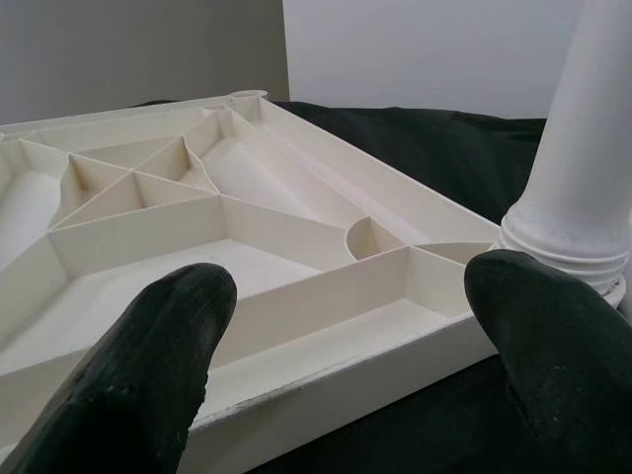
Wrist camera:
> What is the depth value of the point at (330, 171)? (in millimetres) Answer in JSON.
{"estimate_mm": 301}
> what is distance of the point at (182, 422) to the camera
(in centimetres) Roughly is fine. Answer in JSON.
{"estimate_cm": 7}
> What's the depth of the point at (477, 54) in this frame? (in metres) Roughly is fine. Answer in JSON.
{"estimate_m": 0.47}
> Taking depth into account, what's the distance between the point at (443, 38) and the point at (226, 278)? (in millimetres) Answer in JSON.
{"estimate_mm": 489}
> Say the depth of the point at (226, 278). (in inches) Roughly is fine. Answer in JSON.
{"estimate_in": 4}
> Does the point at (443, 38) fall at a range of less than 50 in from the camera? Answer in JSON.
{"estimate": true}
